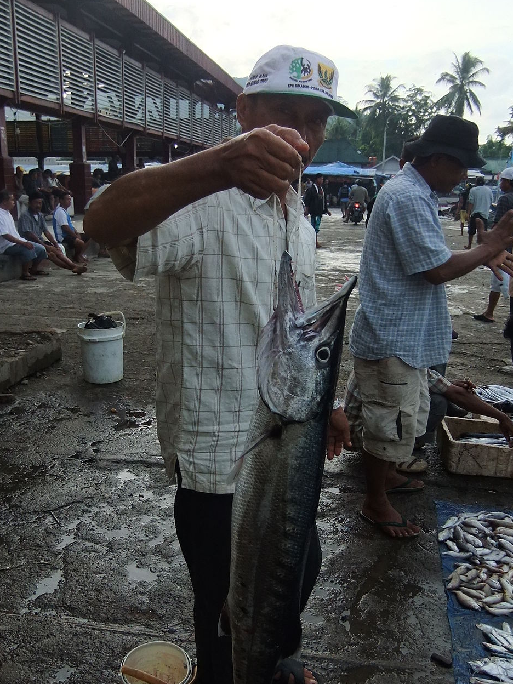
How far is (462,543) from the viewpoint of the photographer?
360 cm

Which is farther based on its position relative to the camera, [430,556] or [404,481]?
[404,481]

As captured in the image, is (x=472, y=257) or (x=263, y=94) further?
(x=472, y=257)

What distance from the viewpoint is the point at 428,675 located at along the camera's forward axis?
2.62 meters

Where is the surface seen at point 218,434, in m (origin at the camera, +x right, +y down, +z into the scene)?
(-0.12, 0.29, 1.86)

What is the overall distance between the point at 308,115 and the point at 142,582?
244 centimetres

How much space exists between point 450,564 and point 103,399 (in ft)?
11.8

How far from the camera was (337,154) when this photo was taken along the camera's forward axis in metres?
48.6

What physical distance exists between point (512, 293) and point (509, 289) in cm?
14

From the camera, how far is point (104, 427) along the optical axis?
520 centimetres

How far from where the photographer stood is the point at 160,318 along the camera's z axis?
1915 millimetres

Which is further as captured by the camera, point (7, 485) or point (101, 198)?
point (7, 485)

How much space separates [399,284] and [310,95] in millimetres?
1667

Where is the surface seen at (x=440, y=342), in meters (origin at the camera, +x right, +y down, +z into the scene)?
(1.05, 0.00, 3.50)

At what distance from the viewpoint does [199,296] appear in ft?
6.02

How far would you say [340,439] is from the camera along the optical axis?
234cm

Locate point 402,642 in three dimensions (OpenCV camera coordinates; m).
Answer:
(0.69, 1.43, 2.83)

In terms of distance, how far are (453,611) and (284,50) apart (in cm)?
270

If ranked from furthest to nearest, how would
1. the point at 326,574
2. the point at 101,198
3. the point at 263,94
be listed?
the point at 326,574
the point at 263,94
the point at 101,198

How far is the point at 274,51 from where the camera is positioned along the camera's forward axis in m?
2.03

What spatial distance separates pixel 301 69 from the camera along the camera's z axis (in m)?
1.99

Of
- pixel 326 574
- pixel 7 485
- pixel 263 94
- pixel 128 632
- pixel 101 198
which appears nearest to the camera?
pixel 101 198

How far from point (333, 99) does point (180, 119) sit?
863 inches
